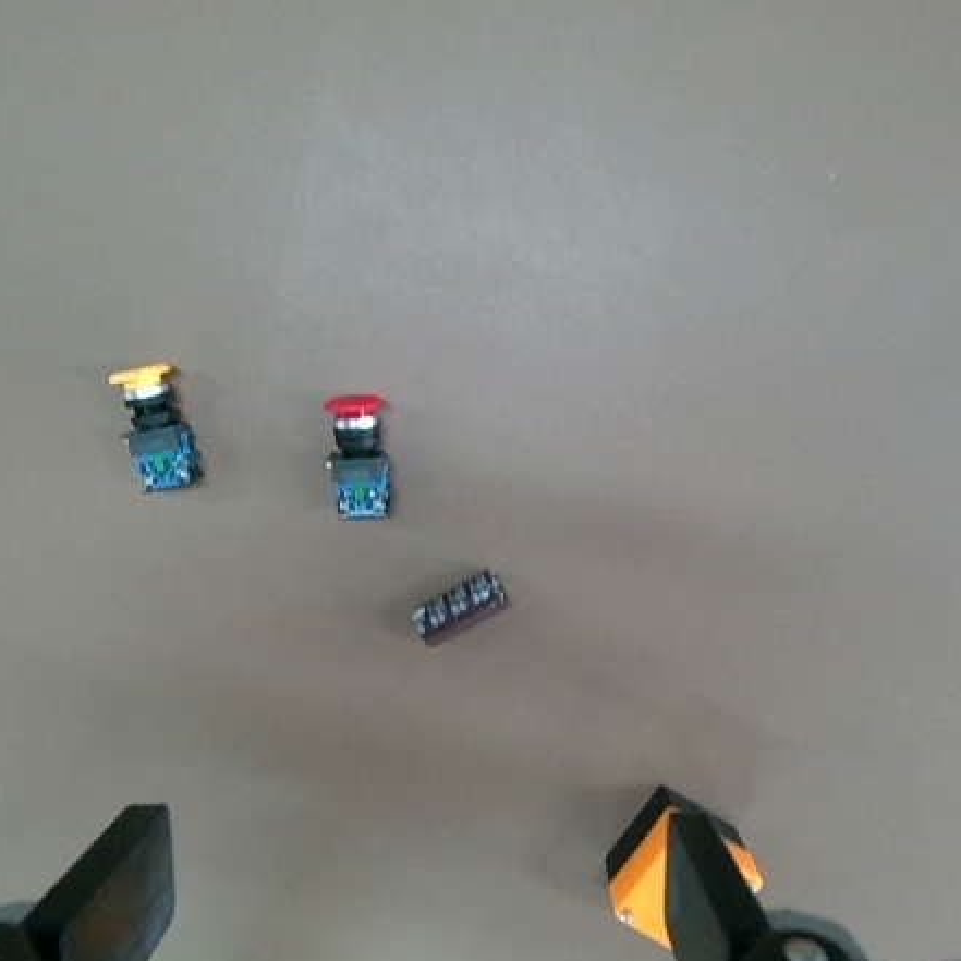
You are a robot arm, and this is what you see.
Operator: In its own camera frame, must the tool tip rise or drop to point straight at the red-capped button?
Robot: Up.
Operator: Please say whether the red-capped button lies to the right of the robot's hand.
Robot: Nope.
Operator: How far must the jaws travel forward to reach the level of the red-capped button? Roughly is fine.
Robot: 0.39 m.
